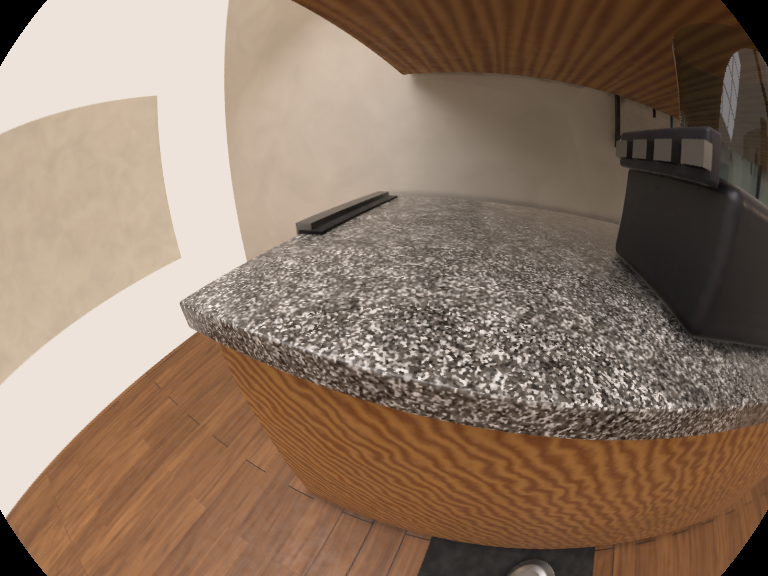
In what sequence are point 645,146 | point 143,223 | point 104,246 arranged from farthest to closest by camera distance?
point 143,223 > point 104,246 > point 645,146

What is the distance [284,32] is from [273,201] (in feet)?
3.784

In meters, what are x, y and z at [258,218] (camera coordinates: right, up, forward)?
(-0.896, 0.496, 1.721)

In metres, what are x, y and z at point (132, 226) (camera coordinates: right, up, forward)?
(-3.764, 0.920, 2.664)

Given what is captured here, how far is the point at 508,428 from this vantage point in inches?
9.23

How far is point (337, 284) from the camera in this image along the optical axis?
43.5 cm

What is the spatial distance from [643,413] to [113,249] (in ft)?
15.747

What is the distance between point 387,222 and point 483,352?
586 millimetres

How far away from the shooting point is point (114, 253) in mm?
2440

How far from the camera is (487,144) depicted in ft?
3.376

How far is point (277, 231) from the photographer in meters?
1.707

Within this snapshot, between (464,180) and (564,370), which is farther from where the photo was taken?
(464,180)

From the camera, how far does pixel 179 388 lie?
50.91 inches

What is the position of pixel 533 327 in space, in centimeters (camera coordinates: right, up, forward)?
(19.4, -5.1, 30.8)

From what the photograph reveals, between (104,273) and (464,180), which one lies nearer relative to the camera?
(464,180)

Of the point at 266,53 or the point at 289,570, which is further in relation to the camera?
the point at 266,53

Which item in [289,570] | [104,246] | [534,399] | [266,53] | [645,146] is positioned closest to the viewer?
[534,399]

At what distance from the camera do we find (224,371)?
4.833ft

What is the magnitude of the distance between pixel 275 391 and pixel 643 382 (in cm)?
56.8

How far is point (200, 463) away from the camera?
883 millimetres

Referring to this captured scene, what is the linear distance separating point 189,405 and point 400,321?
1.598 meters

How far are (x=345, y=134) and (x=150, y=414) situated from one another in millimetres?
2018

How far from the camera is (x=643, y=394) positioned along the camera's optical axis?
0.582 feet
